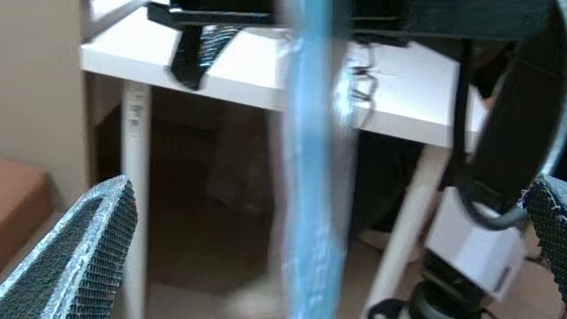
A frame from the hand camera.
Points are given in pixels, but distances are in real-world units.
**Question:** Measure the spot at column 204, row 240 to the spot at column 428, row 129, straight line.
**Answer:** Approximately 93.7 cm.

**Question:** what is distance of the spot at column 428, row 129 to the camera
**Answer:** Approximately 72.3 cm.

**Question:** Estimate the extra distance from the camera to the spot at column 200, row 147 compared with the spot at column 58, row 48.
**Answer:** Approximately 116.4 cm.

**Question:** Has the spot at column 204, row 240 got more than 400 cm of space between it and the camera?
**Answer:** No.

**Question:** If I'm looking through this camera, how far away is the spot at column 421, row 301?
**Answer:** Approximately 57.0 cm.

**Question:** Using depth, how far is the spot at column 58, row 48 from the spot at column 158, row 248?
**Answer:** Approximately 80.7 cm.

